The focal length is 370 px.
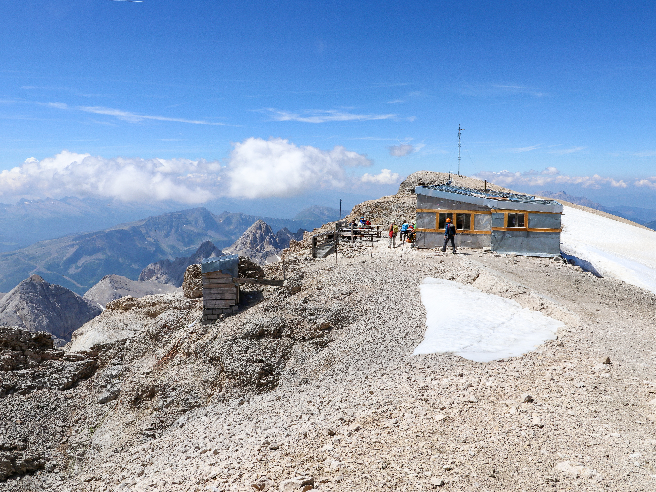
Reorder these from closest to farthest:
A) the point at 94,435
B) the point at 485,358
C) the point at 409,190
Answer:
the point at 485,358 < the point at 94,435 < the point at 409,190

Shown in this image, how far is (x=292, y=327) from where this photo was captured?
16.0m

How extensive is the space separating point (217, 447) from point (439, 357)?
665 cm

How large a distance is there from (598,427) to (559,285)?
47.1 ft

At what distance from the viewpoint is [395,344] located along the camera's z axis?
1289 centimetres

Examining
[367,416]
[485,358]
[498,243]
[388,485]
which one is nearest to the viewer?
[388,485]

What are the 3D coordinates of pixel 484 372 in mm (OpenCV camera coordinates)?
(4156, 3394, 10025)

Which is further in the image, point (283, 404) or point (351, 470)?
point (283, 404)

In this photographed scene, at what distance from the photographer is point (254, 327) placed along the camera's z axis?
16037mm

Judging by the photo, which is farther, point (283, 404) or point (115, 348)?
point (115, 348)

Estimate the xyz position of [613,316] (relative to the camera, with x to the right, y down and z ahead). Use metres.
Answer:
(11.23, 2.80, 14.97)

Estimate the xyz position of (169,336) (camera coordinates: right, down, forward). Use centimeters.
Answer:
(-811, 465, 1873)

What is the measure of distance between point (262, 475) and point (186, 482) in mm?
2157

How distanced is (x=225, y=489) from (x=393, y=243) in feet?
87.6

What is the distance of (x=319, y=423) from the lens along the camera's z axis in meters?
8.74

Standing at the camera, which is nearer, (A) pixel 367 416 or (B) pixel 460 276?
(A) pixel 367 416

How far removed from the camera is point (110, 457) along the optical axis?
12.3 metres

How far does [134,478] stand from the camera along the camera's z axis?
1001 centimetres

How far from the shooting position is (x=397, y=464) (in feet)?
21.6

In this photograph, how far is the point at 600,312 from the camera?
1549cm

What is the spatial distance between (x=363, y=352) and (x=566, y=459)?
23.1ft

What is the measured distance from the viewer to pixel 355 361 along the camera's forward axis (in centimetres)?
1254

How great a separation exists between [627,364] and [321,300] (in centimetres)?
1114
